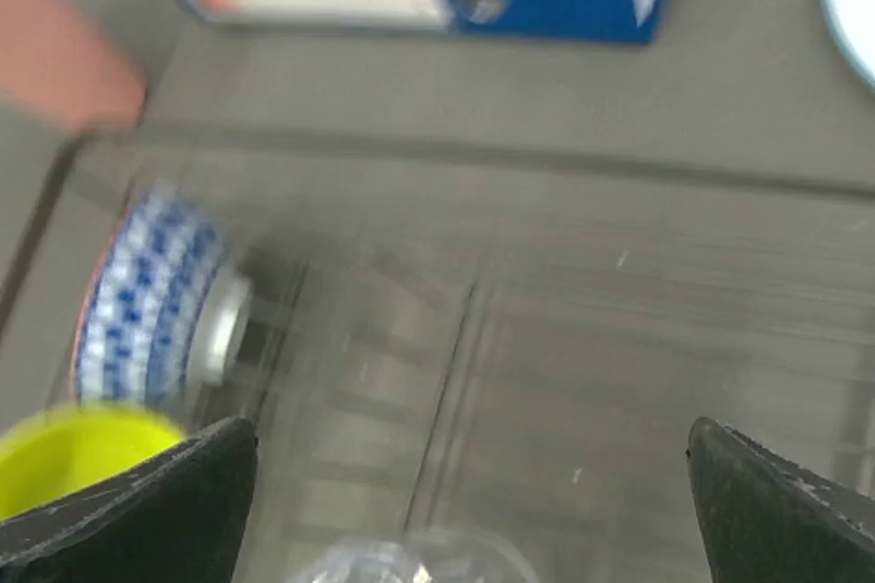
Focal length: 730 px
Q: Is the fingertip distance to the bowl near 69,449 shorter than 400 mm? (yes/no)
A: Yes
